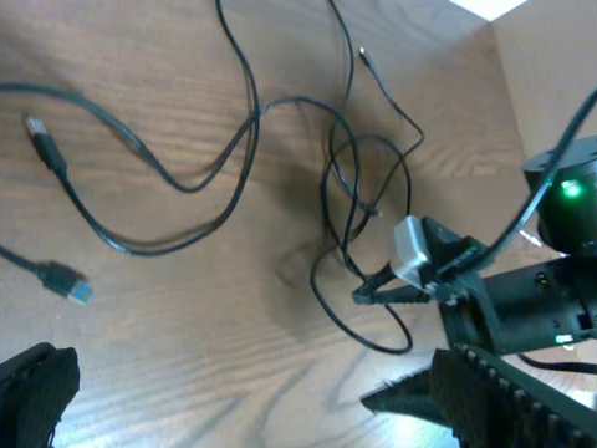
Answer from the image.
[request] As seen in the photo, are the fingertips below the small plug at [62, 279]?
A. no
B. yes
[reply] B
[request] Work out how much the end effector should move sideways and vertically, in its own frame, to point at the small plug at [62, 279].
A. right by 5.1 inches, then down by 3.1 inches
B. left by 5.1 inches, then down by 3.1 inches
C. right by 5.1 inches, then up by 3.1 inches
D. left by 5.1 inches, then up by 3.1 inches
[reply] B
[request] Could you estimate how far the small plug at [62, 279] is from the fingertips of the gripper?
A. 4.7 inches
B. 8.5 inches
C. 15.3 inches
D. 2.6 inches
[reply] B
